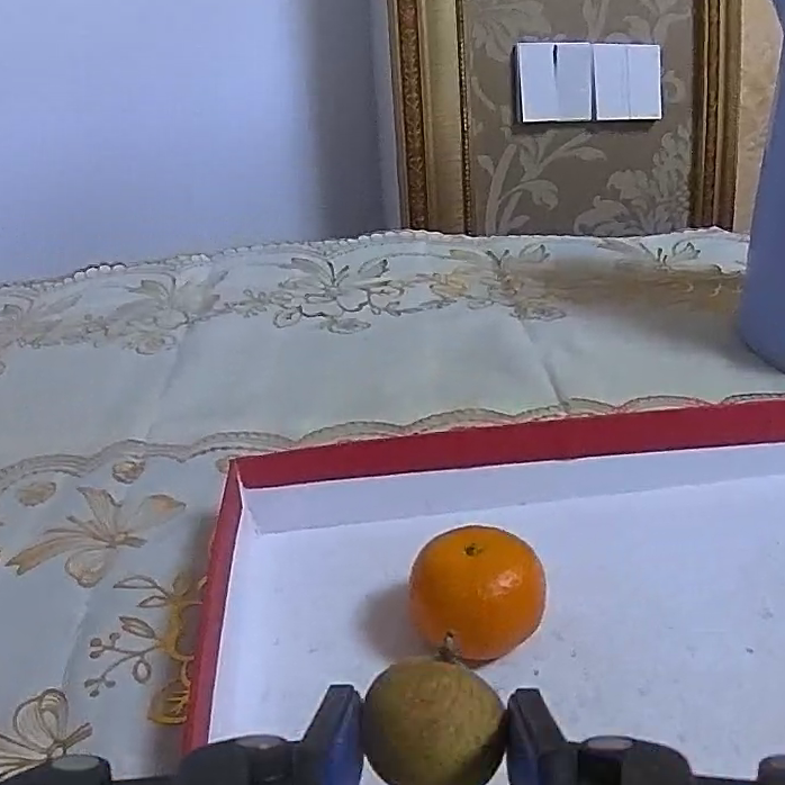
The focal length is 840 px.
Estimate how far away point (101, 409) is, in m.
0.432
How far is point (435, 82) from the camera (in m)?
0.793
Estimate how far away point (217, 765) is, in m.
0.096
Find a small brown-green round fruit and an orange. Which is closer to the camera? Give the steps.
Small brown-green round fruit: pixel (434, 725), depth ≈ 13.2 cm
Orange: pixel (477, 578), depth ≈ 25.3 cm
Compare the depths: 13.2 < 25.3
Closer to the camera: small brown-green round fruit
